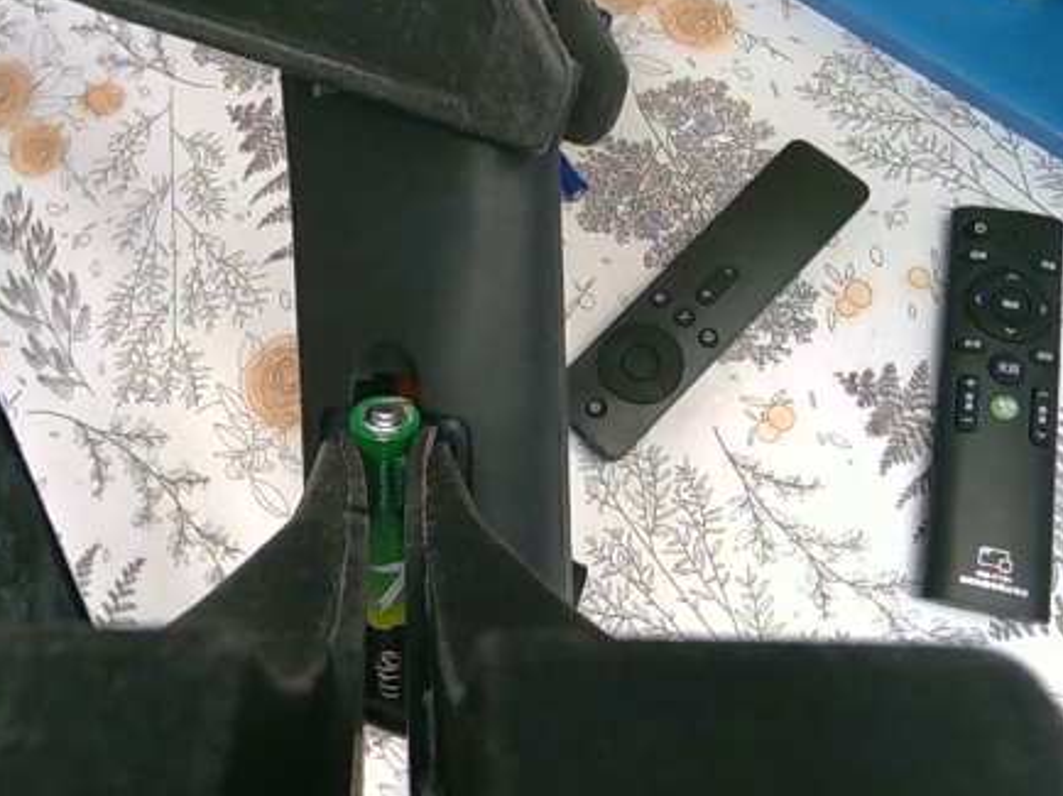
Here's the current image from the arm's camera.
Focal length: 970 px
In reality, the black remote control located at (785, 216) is 4 cm wide.
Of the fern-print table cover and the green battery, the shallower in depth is the green battery.
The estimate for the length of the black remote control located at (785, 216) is 15 cm.
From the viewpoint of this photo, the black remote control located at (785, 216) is 38 cm away.
